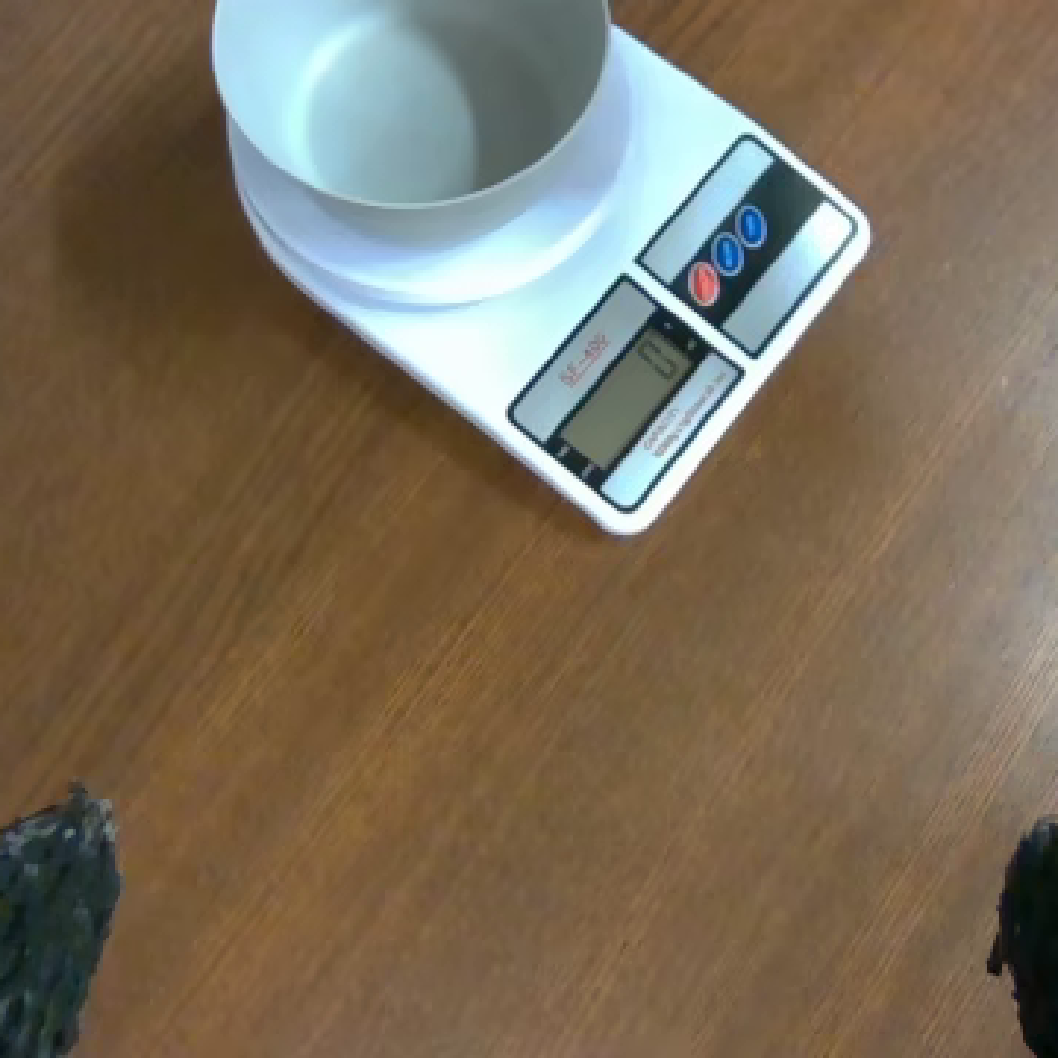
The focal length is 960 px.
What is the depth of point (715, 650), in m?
0.331
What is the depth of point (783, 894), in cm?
31.5
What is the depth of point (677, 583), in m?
0.336
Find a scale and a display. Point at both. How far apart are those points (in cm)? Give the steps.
Scale: at (595, 324), depth ~ 33.4 cm
Display: at (642, 383), depth ~ 33.3 cm
Difference in the image plane ~ 2.6 cm
Depth difference = 33.4 - 33.3 = 0.1 cm
Distance = sqrt(difference in the image plane**2 + depth difference**2) = sqrt(2.6**2 + 0.1**2) = 2.6 cm
